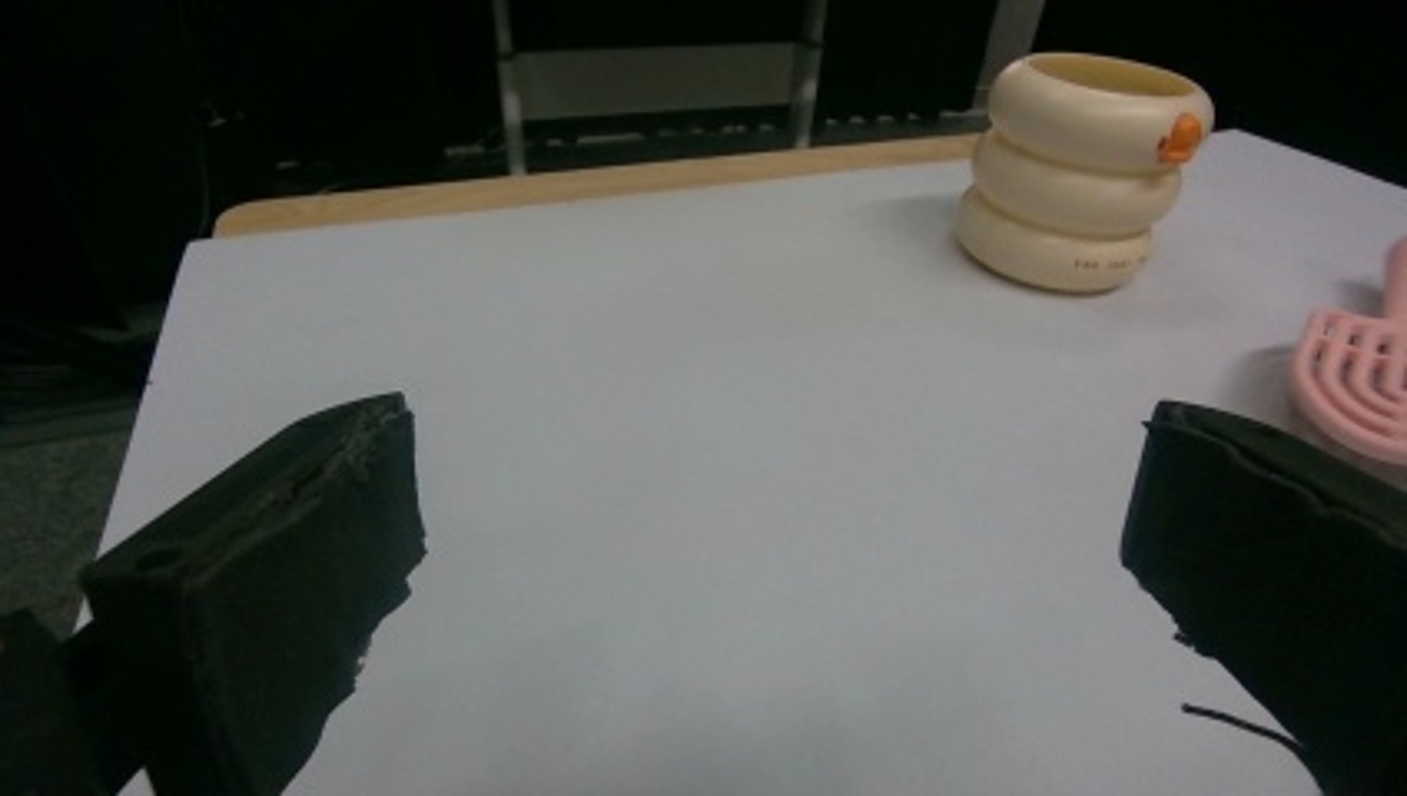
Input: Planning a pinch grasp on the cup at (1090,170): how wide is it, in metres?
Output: Somewhere near 0.098 m.
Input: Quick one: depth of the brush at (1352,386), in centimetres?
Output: Its depth is about 29.3 cm.
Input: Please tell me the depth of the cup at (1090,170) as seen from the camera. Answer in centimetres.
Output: Close to 33.8 cm.
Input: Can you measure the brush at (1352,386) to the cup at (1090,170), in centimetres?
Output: Looks like 14.0 cm.
